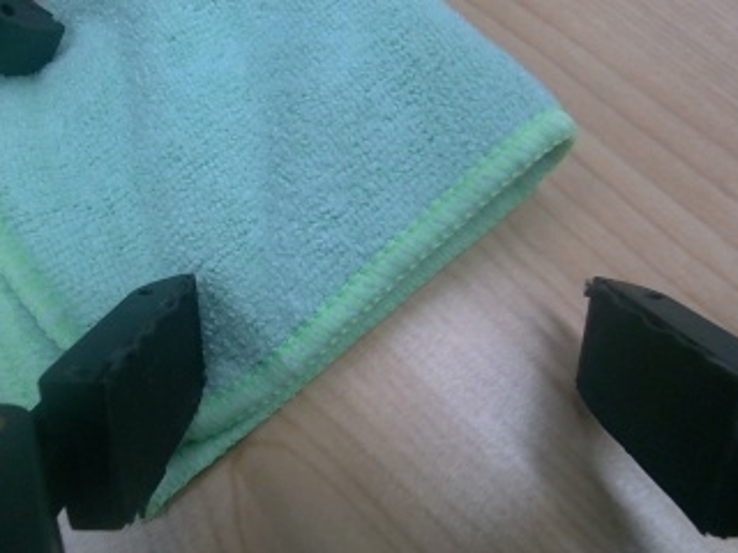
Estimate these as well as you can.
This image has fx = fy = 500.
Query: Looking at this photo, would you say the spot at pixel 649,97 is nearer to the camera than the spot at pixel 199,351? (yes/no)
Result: No
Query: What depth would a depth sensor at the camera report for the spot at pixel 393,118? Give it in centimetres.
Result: 9.3 centimeters
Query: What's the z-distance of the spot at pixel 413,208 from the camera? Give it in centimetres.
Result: 9.0 centimeters
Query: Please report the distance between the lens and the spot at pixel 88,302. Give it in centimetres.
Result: 9.2 centimeters
